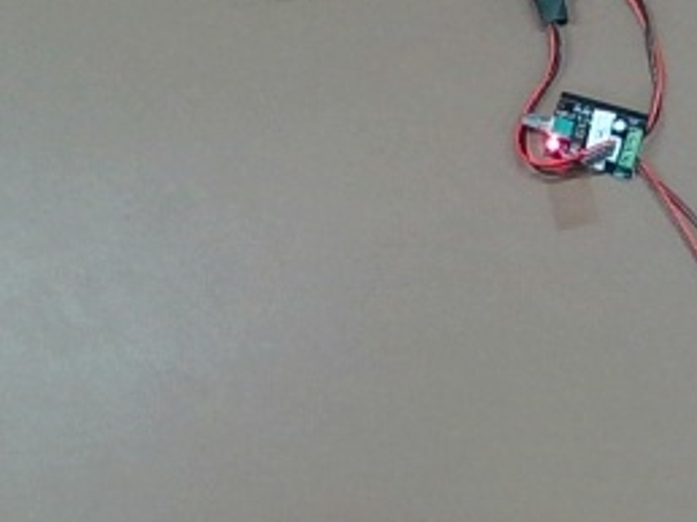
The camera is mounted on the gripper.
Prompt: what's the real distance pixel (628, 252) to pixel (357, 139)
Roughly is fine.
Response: 162 mm.

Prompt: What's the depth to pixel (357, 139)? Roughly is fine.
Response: 605 mm.

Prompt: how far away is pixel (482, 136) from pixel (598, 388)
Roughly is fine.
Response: 151 mm.

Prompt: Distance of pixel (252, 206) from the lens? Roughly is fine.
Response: 619 mm.

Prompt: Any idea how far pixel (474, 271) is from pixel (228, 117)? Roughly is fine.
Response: 165 mm.

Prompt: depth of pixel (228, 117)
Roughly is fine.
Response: 626 mm.

